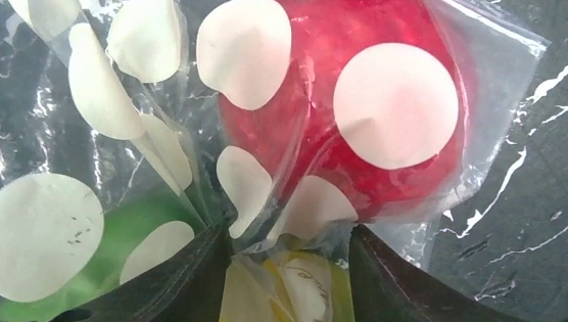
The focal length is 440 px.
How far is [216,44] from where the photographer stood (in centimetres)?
10.6

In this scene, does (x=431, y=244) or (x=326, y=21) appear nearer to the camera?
(x=326, y=21)

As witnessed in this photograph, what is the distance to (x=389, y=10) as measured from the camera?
0.329ft

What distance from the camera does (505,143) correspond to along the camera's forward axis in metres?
0.169

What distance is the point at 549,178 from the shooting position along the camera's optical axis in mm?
170

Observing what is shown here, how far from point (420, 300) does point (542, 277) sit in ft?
0.429

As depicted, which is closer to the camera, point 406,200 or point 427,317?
point 427,317

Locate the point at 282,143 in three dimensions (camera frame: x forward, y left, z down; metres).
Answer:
(0.106, 0.000, -0.004)

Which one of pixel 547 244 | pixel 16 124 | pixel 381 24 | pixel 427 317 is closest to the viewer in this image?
pixel 427 317

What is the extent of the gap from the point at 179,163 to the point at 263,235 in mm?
48

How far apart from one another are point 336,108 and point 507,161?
4.13 inches

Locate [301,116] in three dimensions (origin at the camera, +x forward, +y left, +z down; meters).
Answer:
(0.102, -0.004, -0.010)

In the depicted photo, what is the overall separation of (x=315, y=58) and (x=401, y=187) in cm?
3.6

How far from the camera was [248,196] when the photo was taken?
0.117m

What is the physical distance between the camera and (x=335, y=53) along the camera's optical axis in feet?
0.322

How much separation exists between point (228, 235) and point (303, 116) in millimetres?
54

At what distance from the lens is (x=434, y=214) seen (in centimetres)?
18.1

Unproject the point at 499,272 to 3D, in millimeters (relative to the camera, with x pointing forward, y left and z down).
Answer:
(184, -91, 47)

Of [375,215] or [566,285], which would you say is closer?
[375,215]

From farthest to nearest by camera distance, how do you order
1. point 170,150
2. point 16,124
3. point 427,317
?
point 16,124
point 170,150
point 427,317

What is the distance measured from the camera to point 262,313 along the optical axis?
0.127 m

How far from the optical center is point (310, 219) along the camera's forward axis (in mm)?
116
